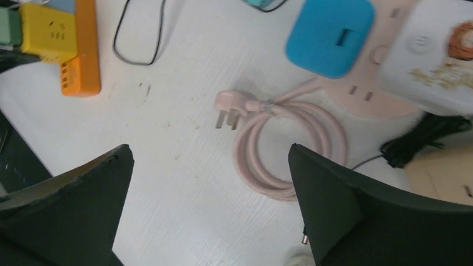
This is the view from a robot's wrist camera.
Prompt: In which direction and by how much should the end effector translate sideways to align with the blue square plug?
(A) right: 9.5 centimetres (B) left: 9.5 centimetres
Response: (A) right: 9.5 centimetres

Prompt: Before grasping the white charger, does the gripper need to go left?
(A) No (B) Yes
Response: (A) No

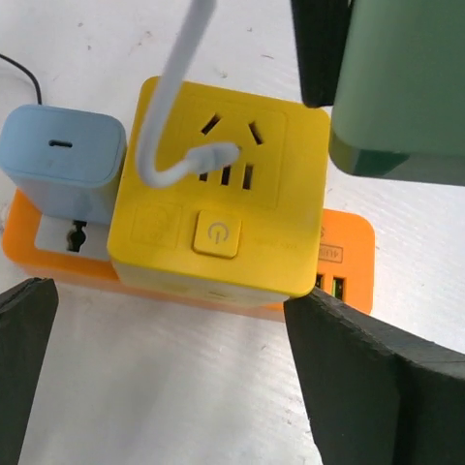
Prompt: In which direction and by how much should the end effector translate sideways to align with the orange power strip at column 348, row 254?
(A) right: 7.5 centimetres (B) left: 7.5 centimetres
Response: (A) right: 7.5 centimetres

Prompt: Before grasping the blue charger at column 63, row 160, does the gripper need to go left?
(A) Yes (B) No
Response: (A) Yes

